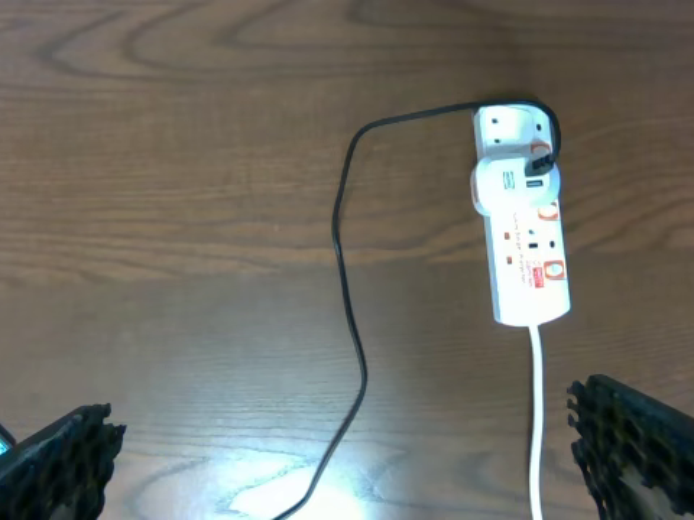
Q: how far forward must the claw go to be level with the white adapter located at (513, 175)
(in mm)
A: 318
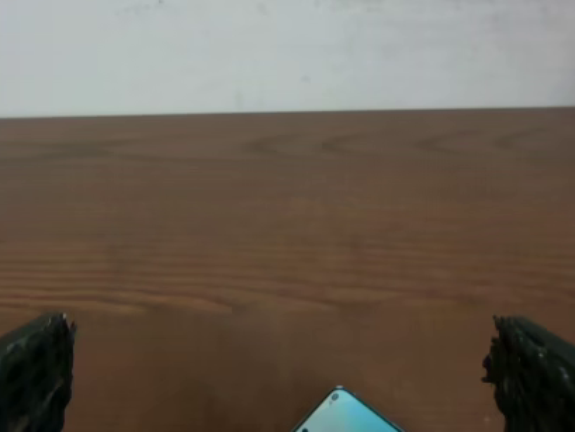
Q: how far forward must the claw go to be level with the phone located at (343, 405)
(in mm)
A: 99
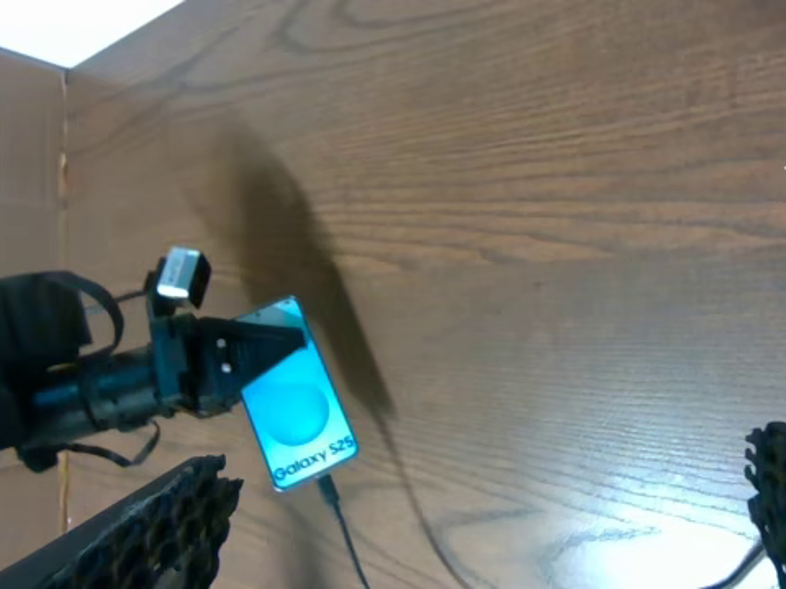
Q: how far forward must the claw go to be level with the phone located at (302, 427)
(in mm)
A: 262
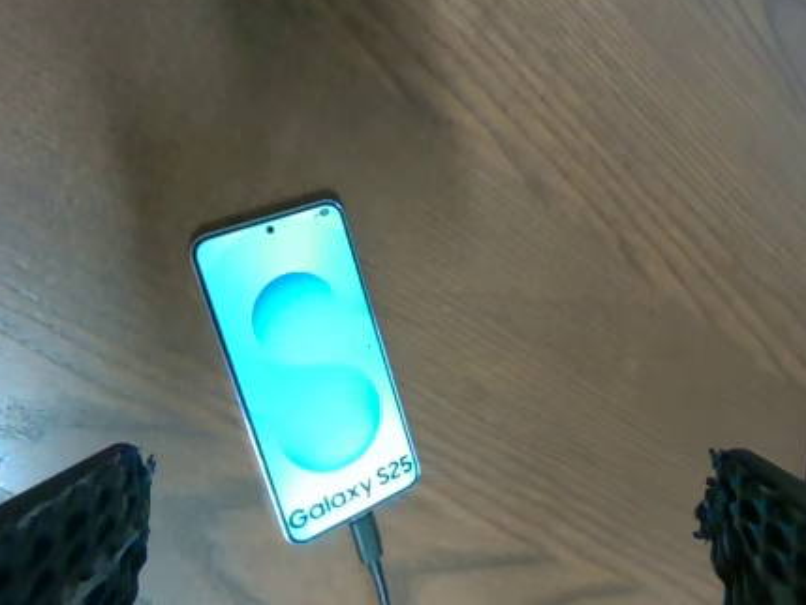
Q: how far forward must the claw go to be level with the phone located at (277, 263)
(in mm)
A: 170
